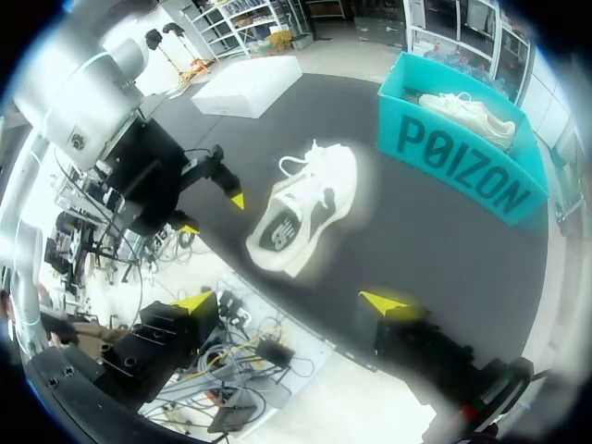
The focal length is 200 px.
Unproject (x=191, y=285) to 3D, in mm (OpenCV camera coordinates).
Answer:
(-760, 475, 1331)

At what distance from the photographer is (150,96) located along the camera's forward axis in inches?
67.31

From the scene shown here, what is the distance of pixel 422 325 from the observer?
69mm

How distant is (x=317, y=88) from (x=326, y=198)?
18.47 inches

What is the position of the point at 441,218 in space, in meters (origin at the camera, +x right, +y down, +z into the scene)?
(0.302, -0.011, 0.303)

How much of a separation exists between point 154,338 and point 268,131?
1.846ft

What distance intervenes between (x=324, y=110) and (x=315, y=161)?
10.70 inches

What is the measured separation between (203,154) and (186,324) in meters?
0.642

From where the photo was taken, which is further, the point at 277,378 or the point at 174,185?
the point at 277,378

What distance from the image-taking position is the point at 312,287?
1.132ft

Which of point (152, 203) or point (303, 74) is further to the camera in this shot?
point (303, 74)

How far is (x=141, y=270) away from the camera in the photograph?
1593 millimetres

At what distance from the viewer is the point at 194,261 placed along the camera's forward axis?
1.398 metres

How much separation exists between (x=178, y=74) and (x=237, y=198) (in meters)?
5.093

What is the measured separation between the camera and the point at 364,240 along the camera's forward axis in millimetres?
342

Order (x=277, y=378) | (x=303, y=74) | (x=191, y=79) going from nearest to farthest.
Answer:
(x=303, y=74) → (x=277, y=378) → (x=191, y=79)

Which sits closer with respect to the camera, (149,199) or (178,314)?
(178,314)

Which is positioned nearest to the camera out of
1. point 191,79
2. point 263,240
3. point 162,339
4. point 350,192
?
point 162,339

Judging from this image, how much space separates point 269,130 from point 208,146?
23.5 centimetres

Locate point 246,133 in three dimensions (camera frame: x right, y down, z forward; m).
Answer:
(-0.135, -0.282, 0.554)

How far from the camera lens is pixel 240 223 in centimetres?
44.2

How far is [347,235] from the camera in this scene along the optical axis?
0.357 m

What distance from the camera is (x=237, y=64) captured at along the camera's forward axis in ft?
2.127
